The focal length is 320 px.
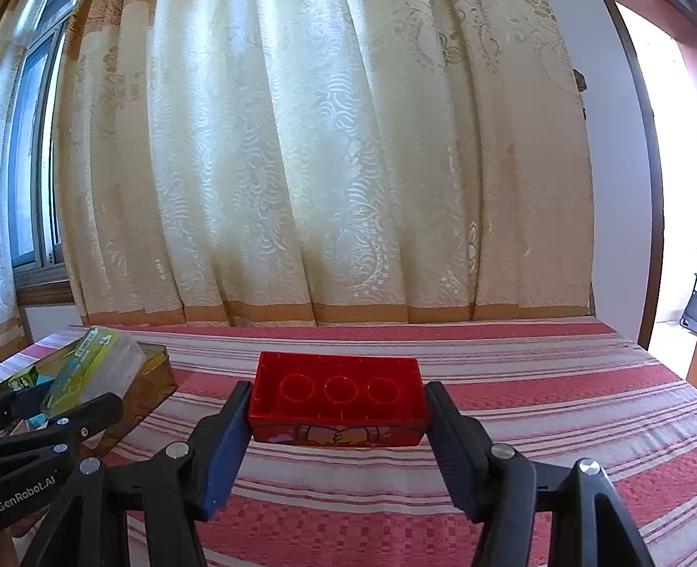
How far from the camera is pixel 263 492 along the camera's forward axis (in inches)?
7.40

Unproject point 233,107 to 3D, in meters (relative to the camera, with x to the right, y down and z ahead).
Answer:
(-0.179, -0.282, 0.429)

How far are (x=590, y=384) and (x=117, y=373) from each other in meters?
0.45

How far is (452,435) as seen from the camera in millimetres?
80

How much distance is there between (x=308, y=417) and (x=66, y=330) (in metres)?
0.78

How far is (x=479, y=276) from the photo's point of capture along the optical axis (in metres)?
0.49

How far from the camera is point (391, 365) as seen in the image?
120 mm

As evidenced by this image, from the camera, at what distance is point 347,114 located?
0.42 meters

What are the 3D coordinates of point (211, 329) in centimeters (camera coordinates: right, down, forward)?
(-24.3, 8.0, 52.4)

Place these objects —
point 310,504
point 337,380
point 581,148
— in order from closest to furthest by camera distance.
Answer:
point 337,380, point 310,504, point 581,148

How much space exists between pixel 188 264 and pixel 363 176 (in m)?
0.33

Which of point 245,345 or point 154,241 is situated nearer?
point 245,345

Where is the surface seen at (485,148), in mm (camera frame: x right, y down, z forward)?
(202, -200, 410)

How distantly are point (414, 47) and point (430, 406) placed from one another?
0.51 metres

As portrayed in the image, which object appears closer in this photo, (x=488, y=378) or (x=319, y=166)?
(x=488, y=378)

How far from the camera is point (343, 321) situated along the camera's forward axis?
52.7cm

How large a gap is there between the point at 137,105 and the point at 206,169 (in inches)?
8.04

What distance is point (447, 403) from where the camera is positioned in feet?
0.31

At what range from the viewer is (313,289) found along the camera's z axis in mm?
524

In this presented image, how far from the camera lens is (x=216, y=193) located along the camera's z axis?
51.1 cm

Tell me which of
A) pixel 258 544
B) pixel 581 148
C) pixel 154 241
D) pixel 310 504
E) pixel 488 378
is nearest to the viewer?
pixel 258 544

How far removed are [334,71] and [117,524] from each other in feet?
1.71

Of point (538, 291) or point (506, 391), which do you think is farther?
point (538, 291)
